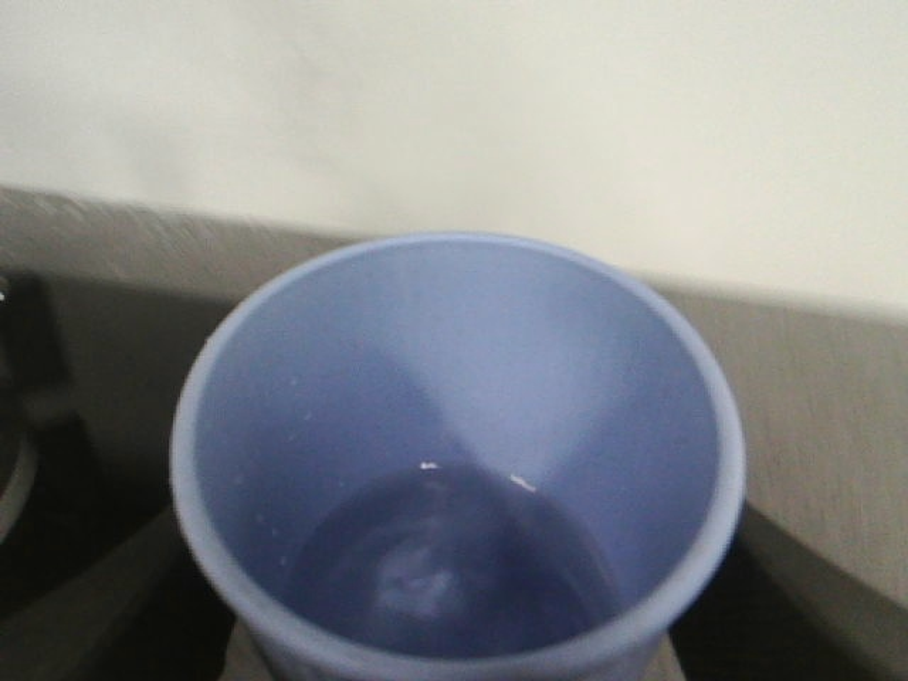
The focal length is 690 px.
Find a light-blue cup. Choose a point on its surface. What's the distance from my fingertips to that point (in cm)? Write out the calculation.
Where the fingertips would meet: pixel (463, 514), depth ≈ 11.7 cm
Light-blue cup: pixel (505, 355), depth ≈ 12.0 cm
Ahead = object depth - fingertip depth = 12.0 - 11.7 = 0.3 cm
Right of the fingertips ≈ 0.7 cm
Down from the fingertips ≈ -2.7 cm
Distance = √(ahead² + right² + down²) = √(0.3² + 0.7² + (-2.7)²) = 2.8 cm
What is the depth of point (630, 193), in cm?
41.1
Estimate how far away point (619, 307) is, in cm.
10.3
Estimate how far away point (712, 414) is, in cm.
8.5
